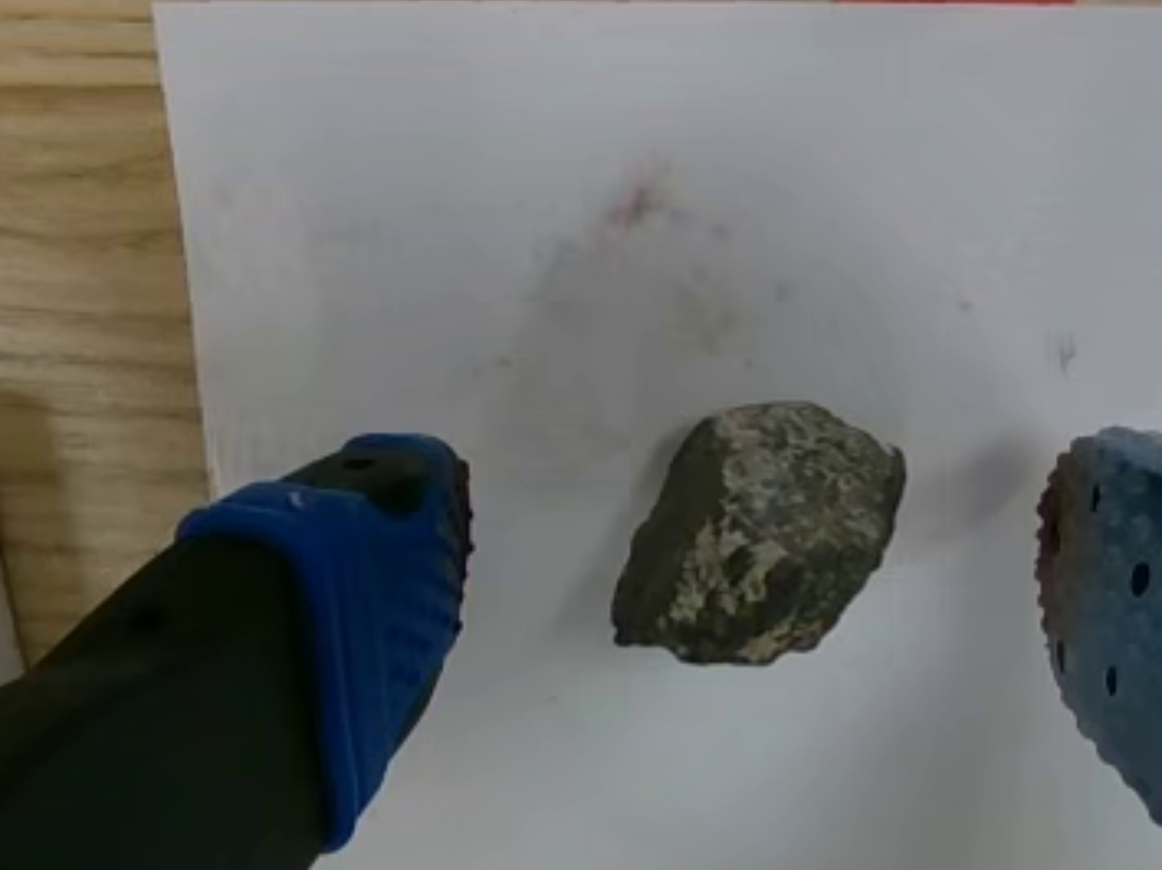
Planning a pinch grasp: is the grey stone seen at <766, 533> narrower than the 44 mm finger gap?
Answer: yes
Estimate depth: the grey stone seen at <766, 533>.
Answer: Close to 0.104 m.
